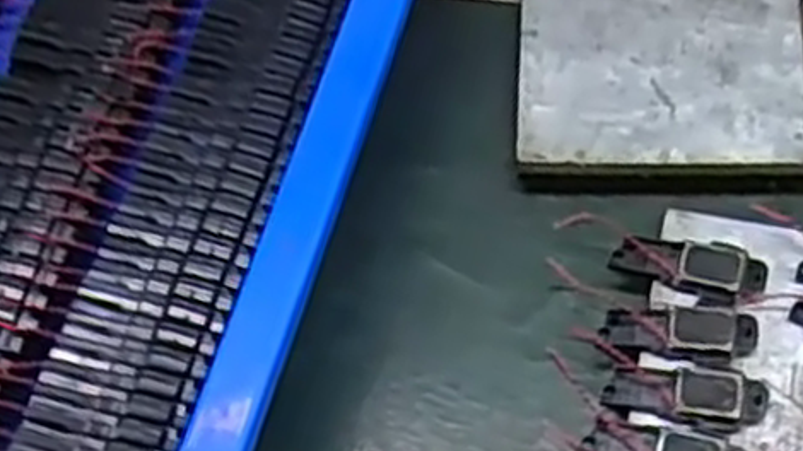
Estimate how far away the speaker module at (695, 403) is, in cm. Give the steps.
Edge pixels: (608, 382), (766, 409)
True size: about 3.9 cm
Size in pixels = sqrt((766 - 608)^2 + (409 - 382)^2) = 160 px
Focal length: about 1230 px
Distance = focal length * true size / size in pixels = 1230 * 3.9 / 160 = 30.0 cm
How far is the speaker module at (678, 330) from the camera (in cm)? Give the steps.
Edge pixels: (600, 330), (758, 335)
True size: about 3.9 cm
Size in pixels = sqrt((758 - 600)^2 + (335 - 330)^2) = 158 px
Distance = focal length * true size / size in pixels = 1230 * 3.9 / 158 = 30.4 cm
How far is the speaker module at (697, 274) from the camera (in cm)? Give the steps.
Edge pixels: (611, 254), (766, 282)
True size: about 4.0 cm
Size in pixels = sqrt((766 - 611)^2 + (282 - 254)^2) = 158 px
Distance = focal length * true size / size in pixels = 1230 * 4.0 / 158 = 31.1 cm
